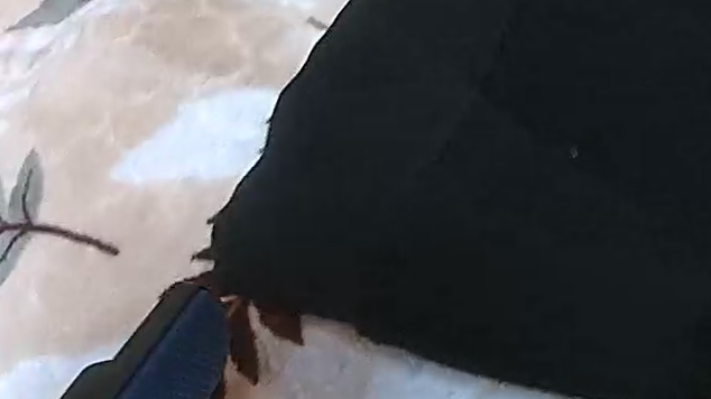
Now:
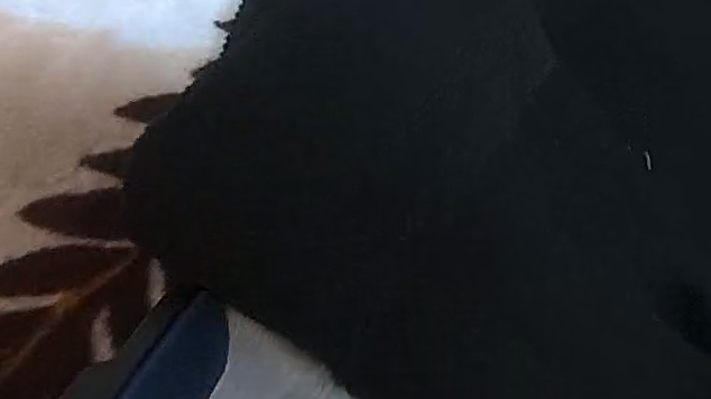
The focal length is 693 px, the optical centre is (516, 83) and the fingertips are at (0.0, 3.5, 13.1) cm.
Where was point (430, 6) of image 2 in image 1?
[390, 97]
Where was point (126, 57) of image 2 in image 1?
[206, 188]
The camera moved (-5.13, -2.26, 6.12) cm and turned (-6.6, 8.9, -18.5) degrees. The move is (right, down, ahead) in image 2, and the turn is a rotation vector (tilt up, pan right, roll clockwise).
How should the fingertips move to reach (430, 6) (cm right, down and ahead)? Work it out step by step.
Match in image 1: (390, 97)
Lens distortion: small
Without the rotation = (390, 97) rotated by (6.6, -8.9, 18.5) degrees = (290, -44)
Disparity in x = 290 − 430 = -140 px
Pixels from centre = 290 − 516 = -226 px
Depth = (focal length × move right − pixels from centre × move ahead) ÷ disparity = (693 × (-5.13) − (-226) × 6.12) ÷ (-140) = (-3555.09 − (-1383.12)) ÷ (-140) = -2171.97 ÷ (-140) = 15.5 cm
Right of the camera = (x − centre x) × depth ÷ focal length = (430 − 516) × 15.5 ÷ 693 = -1.9 cm
Down from the camera = (y − centre y) × depth ÷ focal length = (6 − 83) × 15.5 ÷ 693 = -1.7 cm
From the fingertips = (right, down, depth) − fingertips = (-1.9, -1.7, 15.5) − (0.0, 3.5, 13.1) = (-1.9, -5.2, 2.4) cm
Would the fingertips close on that exact spot? no
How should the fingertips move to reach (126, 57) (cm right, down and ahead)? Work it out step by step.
Match in image 1: (206, 188)
Lens distortion: large, but it mostly cancels out here
Without the rotation = (206, 188) rotated by (6.6, -8.9, 18.5) degrees = (62, -16)
Disparity in y = -16 − 57 = -73 px
Pixels from centre = -16 − 83 = -99 px
Depth = (focal length × move down − pixels from centre × move ahead) ÷ disparity = (693 × (-2.26) − (-99) × 6.12) ÷ (-73) = (-1566.18 − (-605.88)) ÷ (-73) = -960.3 ÷ (-73) = 13.2 cm
Right of the camera ≈ -8.4 cm
Down from the camera ≈ -0.6 cm
From the fingertips = (right, down, depth) − fingertips = (-8.4, -0.6, 13.2) − (0.0, 3.5, 13.1) = (-8.4, -4.1, 0.1) cm
Would the fingertips close on that exact spot? no
